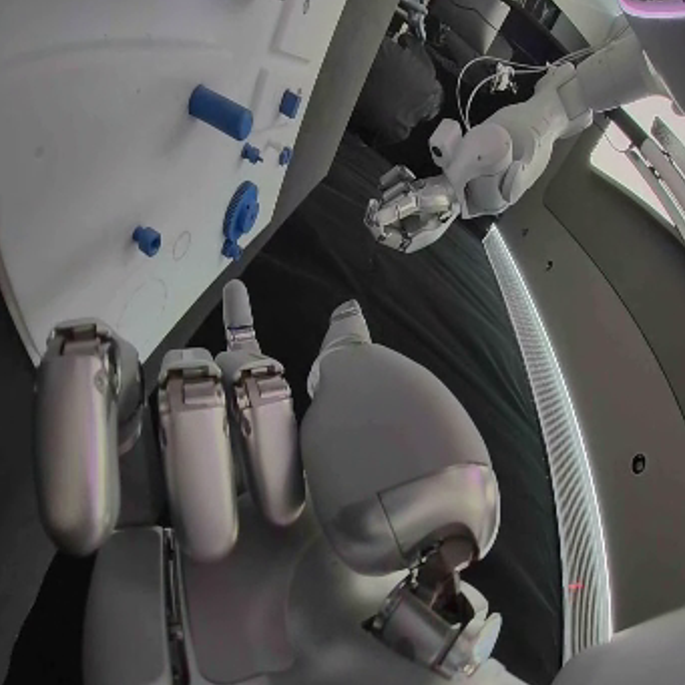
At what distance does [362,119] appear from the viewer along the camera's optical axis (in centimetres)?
133.8

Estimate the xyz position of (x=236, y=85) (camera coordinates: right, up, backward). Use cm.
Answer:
(-7.9, 16.0, -16.0)

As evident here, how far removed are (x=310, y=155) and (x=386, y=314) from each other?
759mm

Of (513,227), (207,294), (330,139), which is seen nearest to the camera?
(207,294)

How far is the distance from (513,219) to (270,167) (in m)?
2.77

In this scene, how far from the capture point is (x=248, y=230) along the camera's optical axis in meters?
0.30

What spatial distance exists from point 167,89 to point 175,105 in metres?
0.01

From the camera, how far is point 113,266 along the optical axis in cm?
11.4

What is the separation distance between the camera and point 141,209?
11.9 cm

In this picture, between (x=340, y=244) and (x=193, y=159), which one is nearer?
(x=193, y=159)

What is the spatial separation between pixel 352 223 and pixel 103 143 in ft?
4.91

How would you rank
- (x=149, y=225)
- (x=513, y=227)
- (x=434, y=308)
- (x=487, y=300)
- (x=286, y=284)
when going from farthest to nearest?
(x=513, y=227) → (x=487, y=300) → (x=434, y=308) → (x=286, y=284) → (x=149, y=225)

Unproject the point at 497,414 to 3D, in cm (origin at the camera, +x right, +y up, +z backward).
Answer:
(76.9, -29.1, -121.4)

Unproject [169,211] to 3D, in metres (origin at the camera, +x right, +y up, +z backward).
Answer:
(-0.115, 0.070, -0.148)

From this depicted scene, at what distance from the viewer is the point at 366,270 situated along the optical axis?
4.267 feet

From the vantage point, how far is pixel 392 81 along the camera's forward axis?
3.685ft

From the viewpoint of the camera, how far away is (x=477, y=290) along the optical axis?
1871 mm

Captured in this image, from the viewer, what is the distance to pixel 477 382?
126.6 centimetres

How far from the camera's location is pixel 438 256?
1.83 metres

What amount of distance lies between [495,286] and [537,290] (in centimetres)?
41.9

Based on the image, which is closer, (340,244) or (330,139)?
(330,139)

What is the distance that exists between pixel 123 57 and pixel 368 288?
119.6cm

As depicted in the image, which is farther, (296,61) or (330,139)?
(330,139)
